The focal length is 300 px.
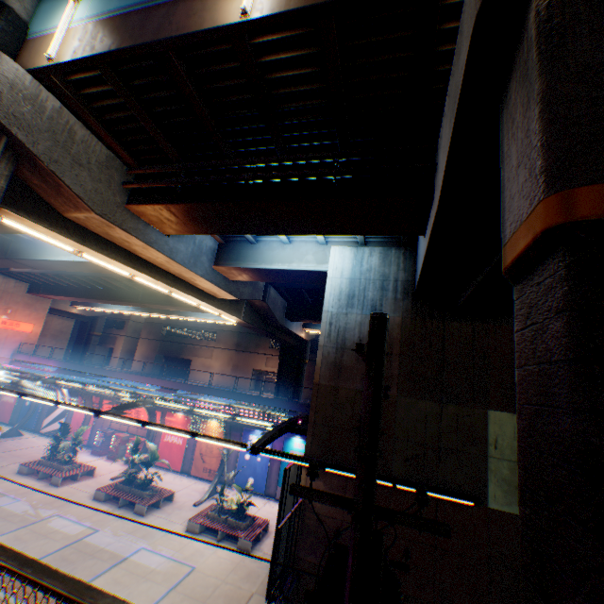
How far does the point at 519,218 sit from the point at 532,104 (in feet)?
3.89

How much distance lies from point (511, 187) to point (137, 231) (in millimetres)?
10899

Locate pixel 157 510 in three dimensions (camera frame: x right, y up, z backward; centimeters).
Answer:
(-892, -1281, -1859)

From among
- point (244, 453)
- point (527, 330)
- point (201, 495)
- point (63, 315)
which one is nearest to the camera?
point (527, 330)

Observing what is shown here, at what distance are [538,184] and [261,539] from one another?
20.8 metres

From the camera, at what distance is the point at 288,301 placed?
1007 inches

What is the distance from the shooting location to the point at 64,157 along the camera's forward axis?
8188mm

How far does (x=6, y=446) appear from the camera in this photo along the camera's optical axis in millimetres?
25234

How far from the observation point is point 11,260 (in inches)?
789

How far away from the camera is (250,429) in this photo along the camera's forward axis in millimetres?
24297

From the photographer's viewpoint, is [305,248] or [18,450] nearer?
[305,248]

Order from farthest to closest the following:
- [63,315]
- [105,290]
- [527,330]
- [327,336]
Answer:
[63,315] > [105,290] > [327,336] > [527,330]

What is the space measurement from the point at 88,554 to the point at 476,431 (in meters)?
17.5

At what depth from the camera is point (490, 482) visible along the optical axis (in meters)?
9.85

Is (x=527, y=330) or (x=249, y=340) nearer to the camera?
(x=527, y=330)

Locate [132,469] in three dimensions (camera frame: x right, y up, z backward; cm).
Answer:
(-1076, -1064, -1919)

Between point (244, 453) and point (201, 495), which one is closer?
point (201, 495)

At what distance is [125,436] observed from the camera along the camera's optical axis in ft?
86.6

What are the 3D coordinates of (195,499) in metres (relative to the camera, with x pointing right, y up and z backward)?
(-7.29, -13.58, -20.75)

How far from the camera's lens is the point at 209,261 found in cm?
1484

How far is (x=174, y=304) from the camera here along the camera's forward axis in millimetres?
28891

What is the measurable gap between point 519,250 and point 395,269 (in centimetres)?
946

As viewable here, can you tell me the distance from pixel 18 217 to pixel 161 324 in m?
49.6
